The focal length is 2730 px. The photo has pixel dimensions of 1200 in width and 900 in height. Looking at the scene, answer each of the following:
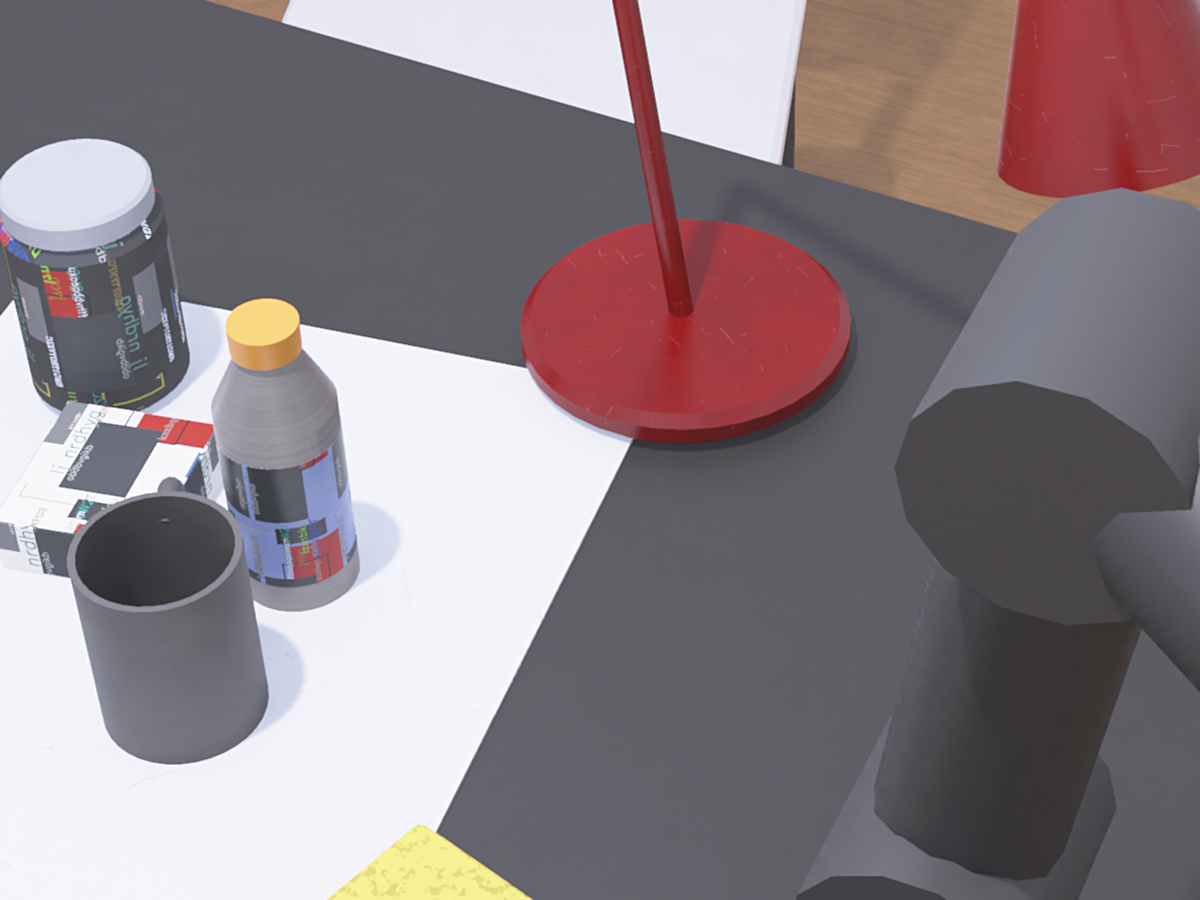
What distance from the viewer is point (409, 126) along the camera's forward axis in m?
1.451

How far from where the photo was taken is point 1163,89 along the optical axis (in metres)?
0.934

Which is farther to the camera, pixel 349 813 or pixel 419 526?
pixel 419 526

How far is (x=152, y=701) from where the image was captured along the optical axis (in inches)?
42.86

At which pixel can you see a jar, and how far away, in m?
[93,276], 1.216 m

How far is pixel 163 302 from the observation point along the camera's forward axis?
1252mm

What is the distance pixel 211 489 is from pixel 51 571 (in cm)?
8.2

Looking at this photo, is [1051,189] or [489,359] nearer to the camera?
[1051,189]

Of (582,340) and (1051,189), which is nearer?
(1051,189)

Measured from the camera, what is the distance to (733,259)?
132.1 centimetres

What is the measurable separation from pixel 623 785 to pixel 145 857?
7.55 inches

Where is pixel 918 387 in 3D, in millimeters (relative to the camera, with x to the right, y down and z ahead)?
(149, -29, 1275)

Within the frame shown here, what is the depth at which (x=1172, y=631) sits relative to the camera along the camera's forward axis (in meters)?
0.734

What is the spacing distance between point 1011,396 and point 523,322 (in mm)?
588

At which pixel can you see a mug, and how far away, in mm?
(181, 650), 1072 mm

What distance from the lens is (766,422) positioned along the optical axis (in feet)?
4.086

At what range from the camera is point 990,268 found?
4.398ft

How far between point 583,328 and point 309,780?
0.937 feet

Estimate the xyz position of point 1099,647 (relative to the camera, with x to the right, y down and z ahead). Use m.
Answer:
(0.148, 0.059, 0.810)
